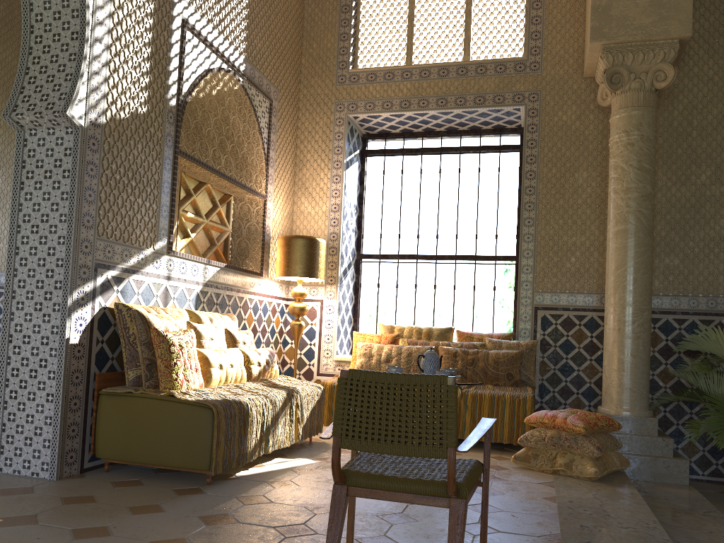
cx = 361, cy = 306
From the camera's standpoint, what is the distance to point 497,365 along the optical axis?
28.1ft

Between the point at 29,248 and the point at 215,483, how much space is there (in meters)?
2.69

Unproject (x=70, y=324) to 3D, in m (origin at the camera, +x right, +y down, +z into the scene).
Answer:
(-2.58, 0.16, 5.54)

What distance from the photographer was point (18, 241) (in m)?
5.66

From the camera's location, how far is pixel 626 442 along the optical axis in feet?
25.4

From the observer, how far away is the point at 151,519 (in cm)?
447

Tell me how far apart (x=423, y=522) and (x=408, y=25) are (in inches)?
329

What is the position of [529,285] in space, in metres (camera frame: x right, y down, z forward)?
(2.49, -0.31, 9.28)

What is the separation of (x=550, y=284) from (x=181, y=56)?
5.82 m

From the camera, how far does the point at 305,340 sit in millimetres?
10178

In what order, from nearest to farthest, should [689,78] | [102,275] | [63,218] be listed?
[63,218] < [102,275] < [689,78]

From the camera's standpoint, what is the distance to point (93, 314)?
229 inches

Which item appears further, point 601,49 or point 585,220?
point 585,220

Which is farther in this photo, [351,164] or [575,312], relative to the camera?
[351,164]

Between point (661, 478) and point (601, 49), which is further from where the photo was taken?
point (601, 49)

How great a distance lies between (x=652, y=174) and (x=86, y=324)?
7017mm

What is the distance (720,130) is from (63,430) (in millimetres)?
8975

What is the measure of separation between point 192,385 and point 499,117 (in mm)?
6706

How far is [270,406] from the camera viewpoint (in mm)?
6475

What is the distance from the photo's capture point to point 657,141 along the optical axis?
27.2ft

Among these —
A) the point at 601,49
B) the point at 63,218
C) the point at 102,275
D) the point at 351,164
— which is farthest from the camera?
the point at 351,164

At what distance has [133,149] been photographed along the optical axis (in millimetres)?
6306

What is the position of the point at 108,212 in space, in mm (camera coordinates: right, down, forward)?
(-2418, -897, 5971)
